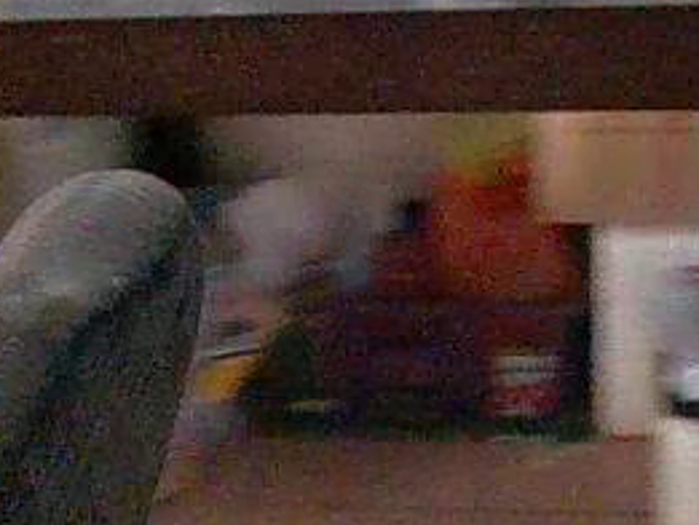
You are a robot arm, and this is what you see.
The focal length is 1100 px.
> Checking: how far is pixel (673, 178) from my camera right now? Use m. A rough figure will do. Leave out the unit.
1.14
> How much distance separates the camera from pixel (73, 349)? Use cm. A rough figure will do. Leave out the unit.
7
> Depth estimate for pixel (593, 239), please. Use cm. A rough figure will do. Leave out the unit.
118
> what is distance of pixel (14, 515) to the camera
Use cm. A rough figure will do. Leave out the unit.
7
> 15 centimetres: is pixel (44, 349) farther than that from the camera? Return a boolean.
False
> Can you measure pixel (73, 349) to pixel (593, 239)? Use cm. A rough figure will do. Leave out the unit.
114
